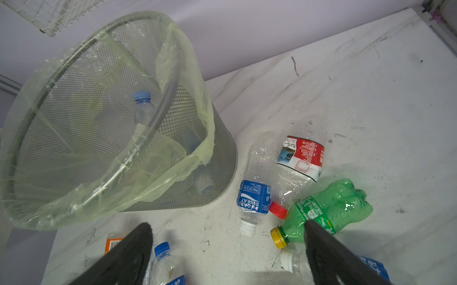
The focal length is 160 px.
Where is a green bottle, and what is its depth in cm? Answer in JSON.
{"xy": [329, 207], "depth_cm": 25.0}
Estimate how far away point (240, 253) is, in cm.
32.3
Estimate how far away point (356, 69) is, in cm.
37.5
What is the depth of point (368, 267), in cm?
6.0
